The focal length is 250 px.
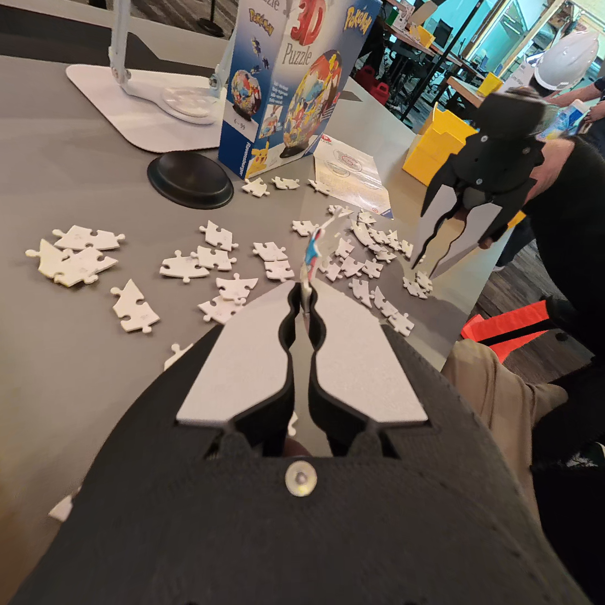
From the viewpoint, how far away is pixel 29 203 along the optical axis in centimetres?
20.7

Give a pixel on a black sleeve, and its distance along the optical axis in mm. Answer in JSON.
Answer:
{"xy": [576, 209], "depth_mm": 299}

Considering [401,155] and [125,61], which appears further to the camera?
[401,155]

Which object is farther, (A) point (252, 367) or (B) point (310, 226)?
(B) point (310, 226)

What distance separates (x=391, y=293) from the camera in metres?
0.335

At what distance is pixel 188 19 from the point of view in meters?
2.277

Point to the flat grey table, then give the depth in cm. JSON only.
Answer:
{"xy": [82, 183], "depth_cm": 23.5}

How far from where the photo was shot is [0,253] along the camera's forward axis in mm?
180

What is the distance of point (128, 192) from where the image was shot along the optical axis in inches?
9.91

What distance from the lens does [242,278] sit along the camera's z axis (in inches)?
9.95

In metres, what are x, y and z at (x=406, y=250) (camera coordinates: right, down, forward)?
(0.163, -0.082, 0.400)

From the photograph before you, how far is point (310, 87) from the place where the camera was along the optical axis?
1.014 ft

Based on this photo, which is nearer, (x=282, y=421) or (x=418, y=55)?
(x=282, y=421)

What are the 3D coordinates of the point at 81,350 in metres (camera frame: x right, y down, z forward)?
(-0.148, 0.032, 0.169)

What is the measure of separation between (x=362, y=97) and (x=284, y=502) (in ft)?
3.294

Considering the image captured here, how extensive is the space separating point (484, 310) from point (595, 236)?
1.798m

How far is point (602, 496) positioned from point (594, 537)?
0.033 meters

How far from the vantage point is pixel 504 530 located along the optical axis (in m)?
0.046

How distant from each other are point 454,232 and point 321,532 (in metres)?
0.598
